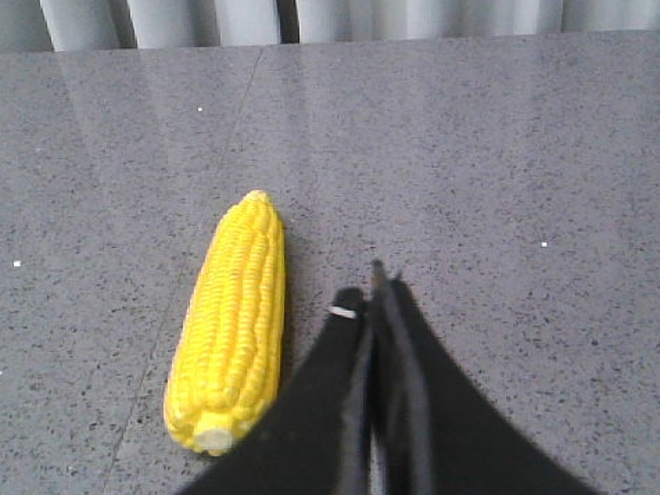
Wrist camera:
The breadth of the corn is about 4.7 centimetres.
